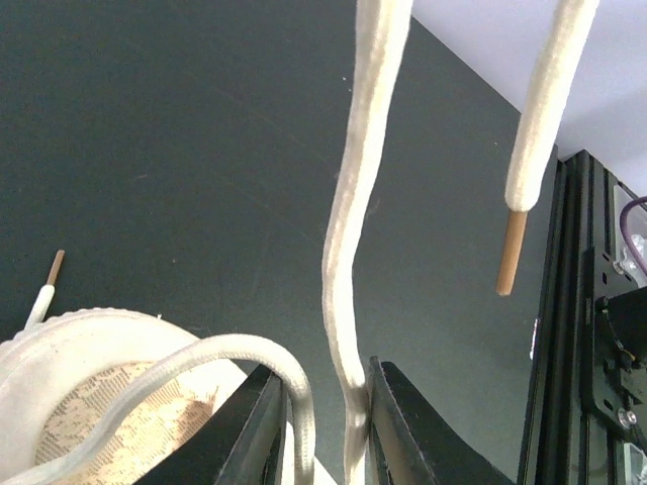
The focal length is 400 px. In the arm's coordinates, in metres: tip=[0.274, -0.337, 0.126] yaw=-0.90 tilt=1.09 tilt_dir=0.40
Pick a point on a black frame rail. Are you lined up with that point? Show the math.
Black frame rail: at (586, 303)
Where the gripper would land, going straight down: (327, 382)
Offset right in the picture ≈ 0.332 m
Offset up in the picture ≈ 0.137 m
Picture right, in the arm's axes = (cos(yaw), sin(yaw)) = (cos(-0.90), sin(-0.90)) = (0.622, -0.783)
Picture up, in the arm's axes = (-sin(yaw), cos(yaw)) = (0.783, 0.622)
Move = offset right * picture right + offset up * picture up = 0.332 * (0.622, -0.783) + 0.137 * (0.783, 0.622) = (0.314, -0.175) m
New position = tip + move = (0.274, -0.337) + (0.314, -0.175) = (0.588, -0.512) m
Distance to move = sqrt(0.314^2 + (-0.175)^2) = 0.359 m
Lined up (within 0.02 m)? 0.359 >= 0.02, so no
